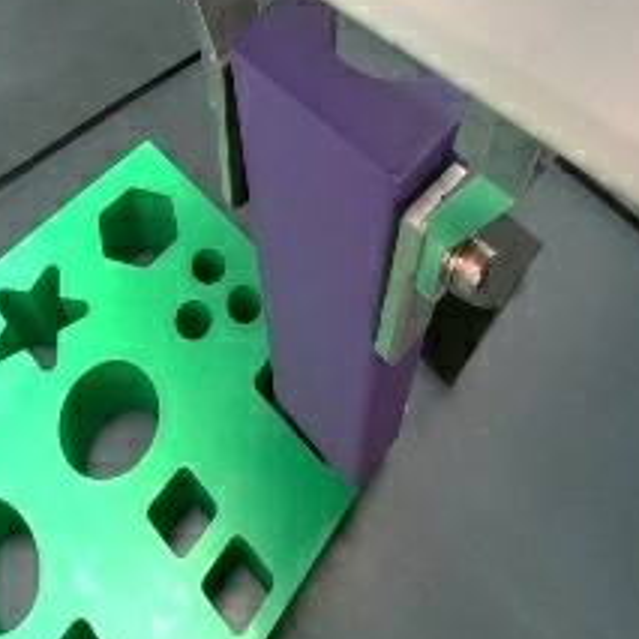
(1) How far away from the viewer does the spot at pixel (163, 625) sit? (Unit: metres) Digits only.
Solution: 0.207
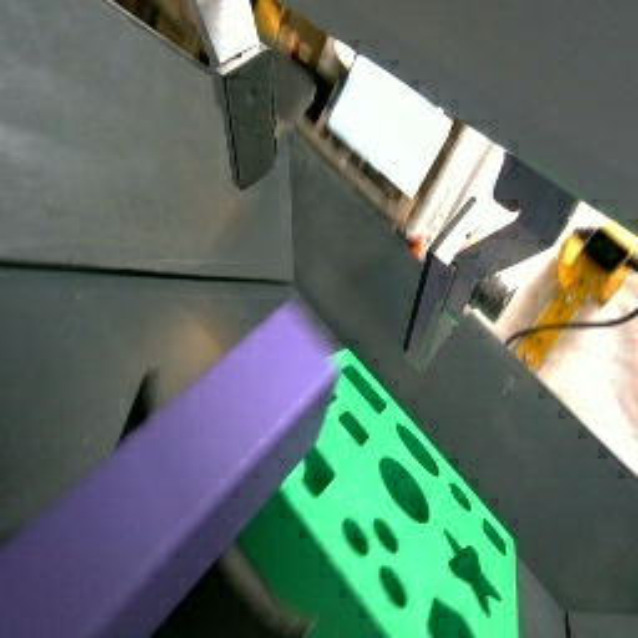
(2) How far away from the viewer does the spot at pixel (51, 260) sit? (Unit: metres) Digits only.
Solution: 0.315
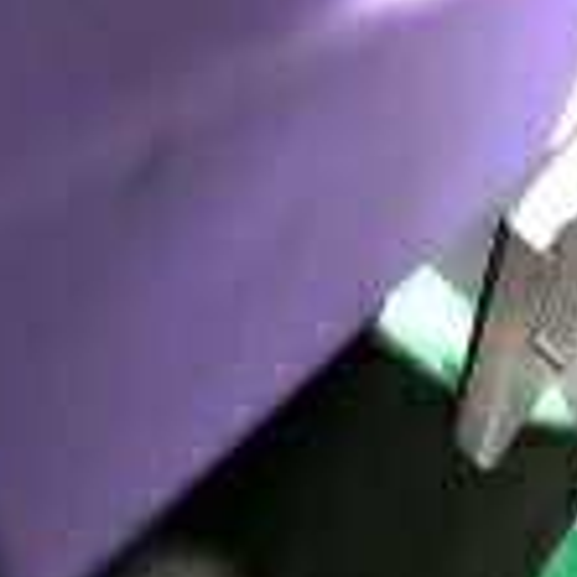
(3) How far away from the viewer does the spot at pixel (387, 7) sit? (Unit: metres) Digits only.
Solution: 0.100
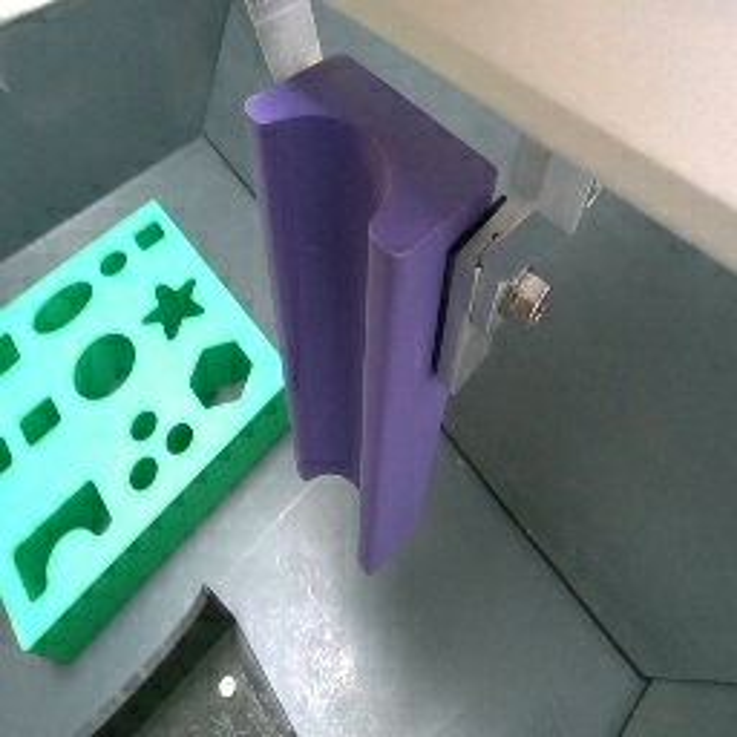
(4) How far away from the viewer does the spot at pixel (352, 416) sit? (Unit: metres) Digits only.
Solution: 0.213
